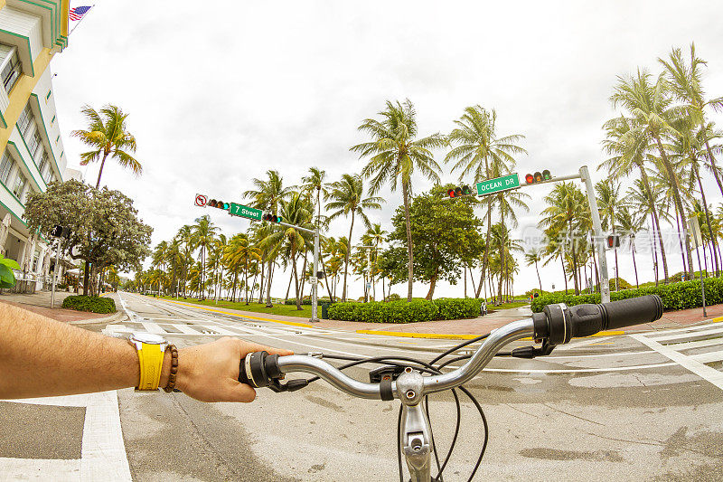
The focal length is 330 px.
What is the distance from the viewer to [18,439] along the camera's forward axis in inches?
106

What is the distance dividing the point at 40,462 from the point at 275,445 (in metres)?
1.64

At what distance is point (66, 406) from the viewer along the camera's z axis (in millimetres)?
3557

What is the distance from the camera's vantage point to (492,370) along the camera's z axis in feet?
20.5

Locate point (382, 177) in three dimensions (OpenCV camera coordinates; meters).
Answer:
(1.53, -4.56, 24.03)

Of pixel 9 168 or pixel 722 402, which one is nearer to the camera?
pixel 722 402

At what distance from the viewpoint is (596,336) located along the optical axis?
9820 millimetres

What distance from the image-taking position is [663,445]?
296cm

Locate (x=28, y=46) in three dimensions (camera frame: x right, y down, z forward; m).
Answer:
(-15.11, -8.82, 15.12)

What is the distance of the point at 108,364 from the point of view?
4.01 feet

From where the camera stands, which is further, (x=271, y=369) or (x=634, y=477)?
(x=634, y=477)

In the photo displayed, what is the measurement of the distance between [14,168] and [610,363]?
102ft

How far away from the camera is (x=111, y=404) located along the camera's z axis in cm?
378

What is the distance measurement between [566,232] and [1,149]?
151ft

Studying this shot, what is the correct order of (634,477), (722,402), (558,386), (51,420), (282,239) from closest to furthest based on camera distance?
(634,477) < (51,420) < (722,402) < (558,386) < (282,239)

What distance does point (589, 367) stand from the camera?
610cm

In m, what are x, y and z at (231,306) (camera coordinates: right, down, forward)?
(-16.68, 8.37, 42.84)

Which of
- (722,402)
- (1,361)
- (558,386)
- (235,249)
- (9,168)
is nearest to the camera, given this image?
(1,361)

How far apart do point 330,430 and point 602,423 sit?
291 cm

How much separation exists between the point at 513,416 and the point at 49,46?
83.1ft

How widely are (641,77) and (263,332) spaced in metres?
26.8

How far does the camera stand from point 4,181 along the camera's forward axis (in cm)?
2011

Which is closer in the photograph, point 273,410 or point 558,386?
point 273,410
